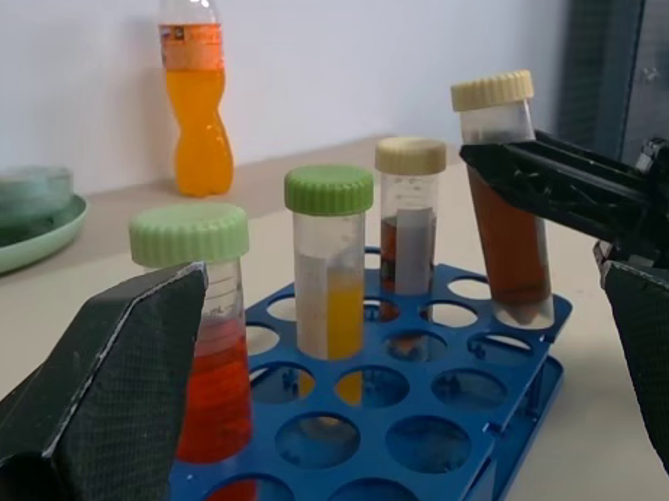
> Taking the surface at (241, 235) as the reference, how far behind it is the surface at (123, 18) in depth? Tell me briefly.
Roughly 17.1 inches.
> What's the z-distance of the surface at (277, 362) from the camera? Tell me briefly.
9.2 inches from the camera.
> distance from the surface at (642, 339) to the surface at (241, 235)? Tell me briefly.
4.3 inches
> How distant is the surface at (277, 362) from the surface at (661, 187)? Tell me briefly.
I'd say 6.3 inches.
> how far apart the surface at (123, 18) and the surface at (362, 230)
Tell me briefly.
It comes to 20.1 inches.
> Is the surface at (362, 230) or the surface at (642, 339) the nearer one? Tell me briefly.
The surface at (642, 339) is in front.
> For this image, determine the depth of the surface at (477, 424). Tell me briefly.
Around 7.6 inches.
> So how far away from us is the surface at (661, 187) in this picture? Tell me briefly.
7.9 inches, roughly.
